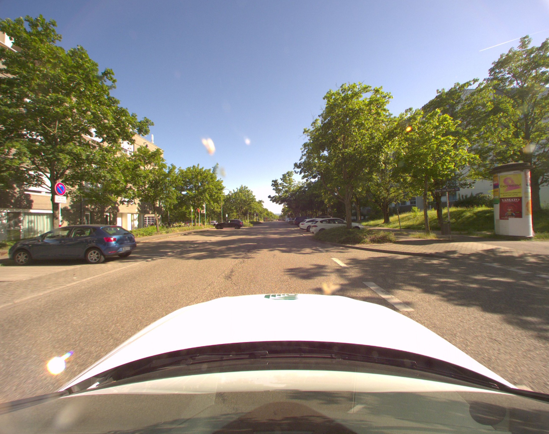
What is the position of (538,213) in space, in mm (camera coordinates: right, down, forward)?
(21902, -157, 17308)

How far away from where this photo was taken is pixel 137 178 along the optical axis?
13425mm

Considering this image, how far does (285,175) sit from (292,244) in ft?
125

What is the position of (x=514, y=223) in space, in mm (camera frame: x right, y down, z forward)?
(12723, 426, 11057)

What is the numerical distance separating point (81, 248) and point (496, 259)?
14903 mm

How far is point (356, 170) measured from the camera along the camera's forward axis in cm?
1301

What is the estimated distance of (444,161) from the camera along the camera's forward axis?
11.6 metres

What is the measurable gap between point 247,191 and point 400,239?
52.1 meters

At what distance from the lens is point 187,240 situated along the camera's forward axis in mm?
16028

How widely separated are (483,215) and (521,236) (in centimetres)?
971

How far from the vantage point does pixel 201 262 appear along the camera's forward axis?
7.46 metres

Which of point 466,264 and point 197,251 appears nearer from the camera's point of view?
point 466,264

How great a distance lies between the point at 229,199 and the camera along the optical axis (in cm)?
5892

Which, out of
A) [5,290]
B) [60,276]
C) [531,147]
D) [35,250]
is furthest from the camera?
[531,147]

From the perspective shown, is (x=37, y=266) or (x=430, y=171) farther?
(x=430, y=171)

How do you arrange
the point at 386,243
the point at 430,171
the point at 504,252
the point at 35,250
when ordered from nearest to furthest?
the point at 35,250 → the point at 504,252 → the point at 386,243 → the point at 430,171

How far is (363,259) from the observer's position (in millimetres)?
7505

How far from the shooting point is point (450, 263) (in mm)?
6767

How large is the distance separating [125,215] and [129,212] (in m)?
0.53

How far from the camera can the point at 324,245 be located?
11.7m

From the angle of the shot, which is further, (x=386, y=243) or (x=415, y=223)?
(x=415, y=223)

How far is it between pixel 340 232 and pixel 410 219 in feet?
62.6

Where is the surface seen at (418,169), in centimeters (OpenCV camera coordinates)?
(814, -267, 1195)
